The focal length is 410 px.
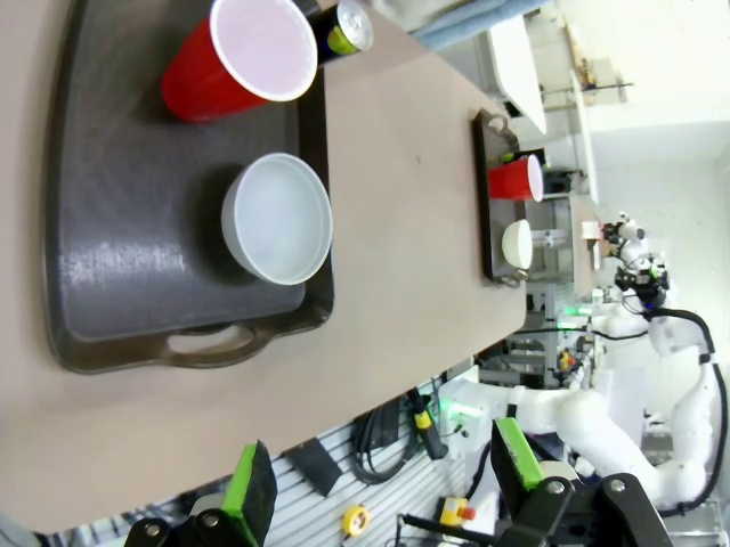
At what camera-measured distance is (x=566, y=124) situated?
3277 millimetres

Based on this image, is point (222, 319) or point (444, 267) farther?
point (444, 267)

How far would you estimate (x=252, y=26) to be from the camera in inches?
10.82

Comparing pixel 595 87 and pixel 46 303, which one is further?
pixel 595 87

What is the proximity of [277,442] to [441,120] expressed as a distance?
2.008 ft

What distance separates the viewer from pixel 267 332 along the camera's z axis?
38.7 centimetres

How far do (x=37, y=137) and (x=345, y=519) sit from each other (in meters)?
0.788

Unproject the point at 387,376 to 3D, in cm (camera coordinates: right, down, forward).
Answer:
(4.5, 13.6, 58.7)

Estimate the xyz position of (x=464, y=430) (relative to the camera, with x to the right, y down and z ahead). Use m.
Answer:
(0.282, 0.384, 1.003)

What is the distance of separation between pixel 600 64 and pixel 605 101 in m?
0.362

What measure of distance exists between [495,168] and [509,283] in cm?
27.7

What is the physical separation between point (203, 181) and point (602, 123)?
3.714 m

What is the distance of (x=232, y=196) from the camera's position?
31.5 cm

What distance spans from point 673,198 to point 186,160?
154.59 inches

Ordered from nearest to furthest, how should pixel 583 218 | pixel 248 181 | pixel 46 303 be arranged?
pixel 46 303
pixel 248 181
pixel 583 218

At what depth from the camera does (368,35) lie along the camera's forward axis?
40.4cm

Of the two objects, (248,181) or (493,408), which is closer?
(248,181)

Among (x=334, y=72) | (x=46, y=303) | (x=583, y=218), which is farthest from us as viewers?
(x=583, y=218)

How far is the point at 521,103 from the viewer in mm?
1075

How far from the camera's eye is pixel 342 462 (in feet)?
2.396

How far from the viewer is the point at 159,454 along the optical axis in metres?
0.309

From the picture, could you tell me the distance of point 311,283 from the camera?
17.64 inches

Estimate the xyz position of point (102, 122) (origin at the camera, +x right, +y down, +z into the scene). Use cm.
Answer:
(-19.9, -12.5, 26.4)
